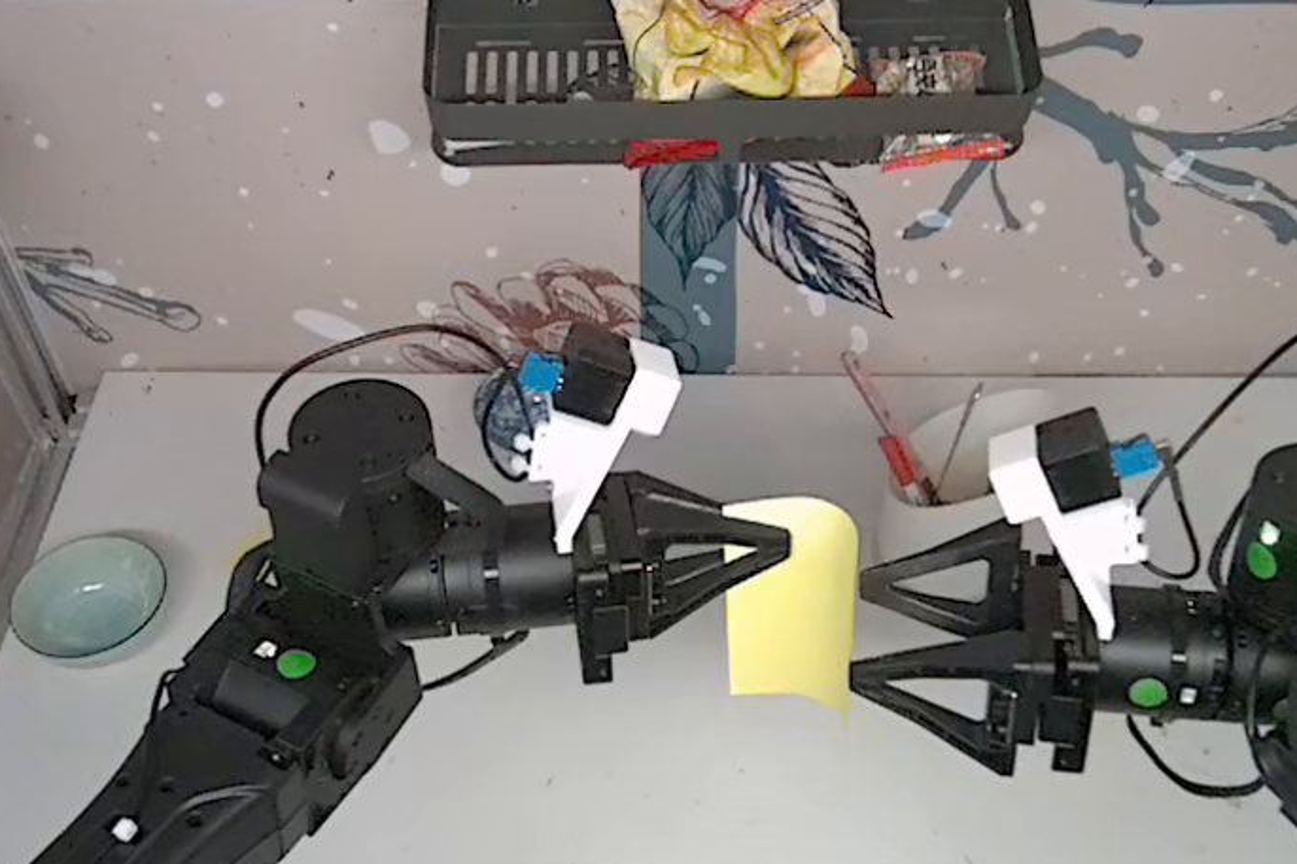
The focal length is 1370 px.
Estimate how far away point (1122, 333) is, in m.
1.25
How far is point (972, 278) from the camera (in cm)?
122.4
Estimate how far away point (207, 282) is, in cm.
120.6
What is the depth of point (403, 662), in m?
0.57
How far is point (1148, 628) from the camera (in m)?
0.58
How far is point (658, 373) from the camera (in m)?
0.57
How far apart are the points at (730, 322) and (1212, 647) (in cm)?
72.6
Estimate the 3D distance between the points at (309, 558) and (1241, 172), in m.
0.93
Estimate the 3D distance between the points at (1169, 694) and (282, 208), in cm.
83.2
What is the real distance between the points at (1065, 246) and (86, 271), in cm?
85.1
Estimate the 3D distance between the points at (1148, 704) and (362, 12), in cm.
75.4
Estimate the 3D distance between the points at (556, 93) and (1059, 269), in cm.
51.2
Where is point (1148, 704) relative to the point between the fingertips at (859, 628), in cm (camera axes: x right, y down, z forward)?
11.7, 2.8, -4.4
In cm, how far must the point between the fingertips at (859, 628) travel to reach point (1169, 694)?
13.6
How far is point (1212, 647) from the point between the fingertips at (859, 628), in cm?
15.1
